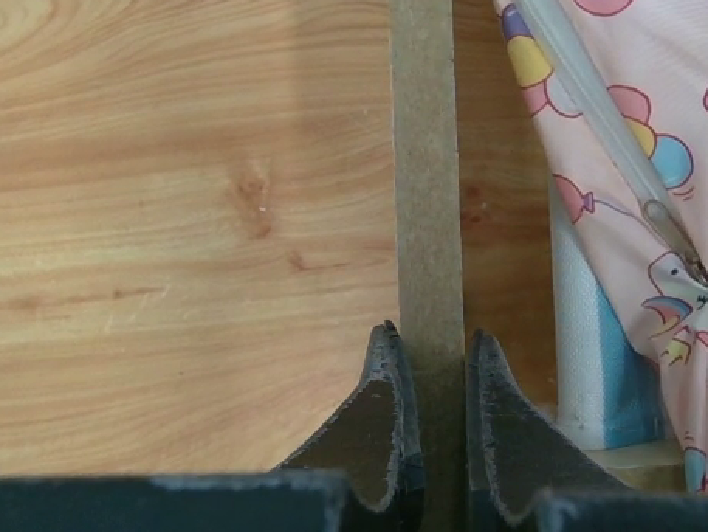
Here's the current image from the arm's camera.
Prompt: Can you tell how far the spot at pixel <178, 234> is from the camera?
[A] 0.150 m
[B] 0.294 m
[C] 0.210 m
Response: [B] 0.294 m

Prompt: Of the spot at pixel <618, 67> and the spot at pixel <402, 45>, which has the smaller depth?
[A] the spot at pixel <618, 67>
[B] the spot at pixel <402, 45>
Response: [B] the spot at pixel <402, 45>

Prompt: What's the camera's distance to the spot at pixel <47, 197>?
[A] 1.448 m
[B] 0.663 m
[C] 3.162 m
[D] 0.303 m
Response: [D] 0.303 m

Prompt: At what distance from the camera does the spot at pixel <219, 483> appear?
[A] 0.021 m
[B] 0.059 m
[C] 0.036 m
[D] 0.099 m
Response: [C] 0.036 m

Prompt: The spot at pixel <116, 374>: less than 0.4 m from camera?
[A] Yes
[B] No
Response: [A] Yes

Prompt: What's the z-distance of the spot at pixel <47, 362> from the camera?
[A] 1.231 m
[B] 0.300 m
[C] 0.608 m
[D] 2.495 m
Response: [B] 0.300 m

